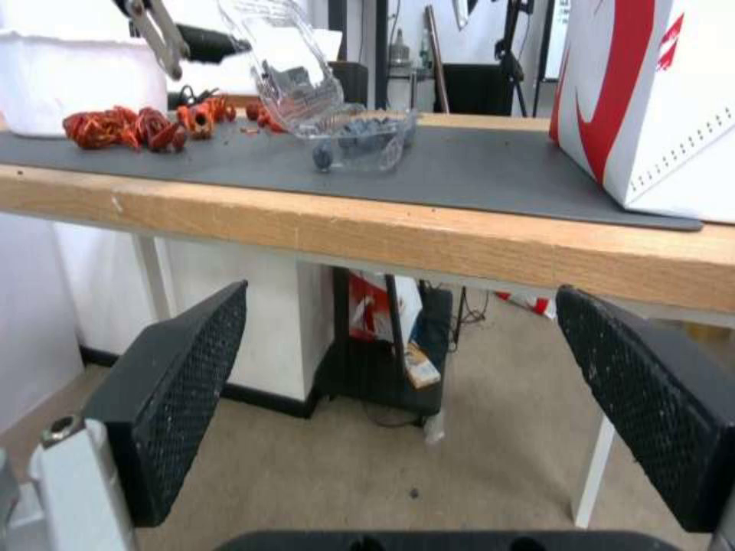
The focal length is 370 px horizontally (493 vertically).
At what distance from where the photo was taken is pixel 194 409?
8.9cm

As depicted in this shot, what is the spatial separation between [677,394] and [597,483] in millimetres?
1037

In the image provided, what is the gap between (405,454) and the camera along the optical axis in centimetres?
113.6

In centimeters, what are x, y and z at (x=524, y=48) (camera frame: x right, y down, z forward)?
(98.0, -108.2, 233.3)

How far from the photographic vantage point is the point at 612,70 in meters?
0.263

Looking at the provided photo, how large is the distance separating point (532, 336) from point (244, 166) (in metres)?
1.564

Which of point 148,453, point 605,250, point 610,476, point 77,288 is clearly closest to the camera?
point 148,453

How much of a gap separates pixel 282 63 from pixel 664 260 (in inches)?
11.18

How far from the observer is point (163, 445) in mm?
76

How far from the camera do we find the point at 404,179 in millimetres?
307

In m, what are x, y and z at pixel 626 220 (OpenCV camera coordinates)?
(0.154, -0.026, 0.221)

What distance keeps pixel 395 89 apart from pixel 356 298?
0.964 m

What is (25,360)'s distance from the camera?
1264mm

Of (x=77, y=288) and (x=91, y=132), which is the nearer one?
(x=91, y=132)

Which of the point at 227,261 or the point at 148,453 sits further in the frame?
the point at 227,261

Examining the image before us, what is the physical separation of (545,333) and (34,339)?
6.510 feet

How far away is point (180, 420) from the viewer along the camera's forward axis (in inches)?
3.25

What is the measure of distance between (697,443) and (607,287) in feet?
0.464

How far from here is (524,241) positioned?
0.202 m

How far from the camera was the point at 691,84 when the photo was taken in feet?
0.676

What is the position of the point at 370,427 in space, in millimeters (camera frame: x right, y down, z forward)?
(7, 370, 1217)

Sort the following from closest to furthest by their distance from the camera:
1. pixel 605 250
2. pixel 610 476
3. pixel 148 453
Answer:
1. pixel 148 453
2. pixel 605 250
3. pixel 610 476

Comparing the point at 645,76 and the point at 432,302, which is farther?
the point at 432,302
